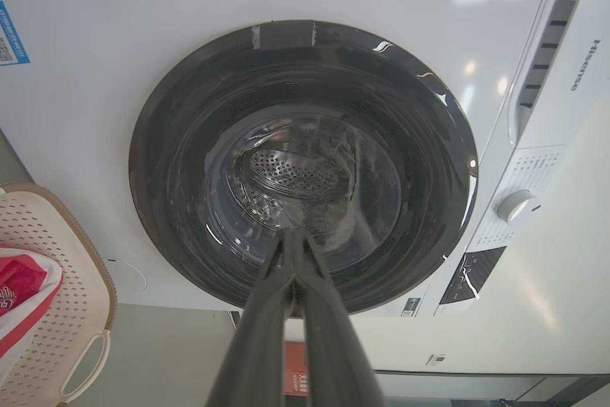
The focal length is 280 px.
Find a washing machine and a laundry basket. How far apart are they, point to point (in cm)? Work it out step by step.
Washing machine: at (218, 120), depth ≈ 36.8 cm
Laundry basket: at (14, 215), depth ≈ 36.8 cm
Offset in the image plane ≈ 31.1 cm
Depth offset = 36.8 − 36.8 = 0.0 cm
Straight-line distance = √(offset in the image plane² + depth offset²) = √(31.1² + 0.0²) = 31.1 cm
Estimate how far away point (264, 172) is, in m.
0.46
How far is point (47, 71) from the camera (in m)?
0.35
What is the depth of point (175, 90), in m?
0.33
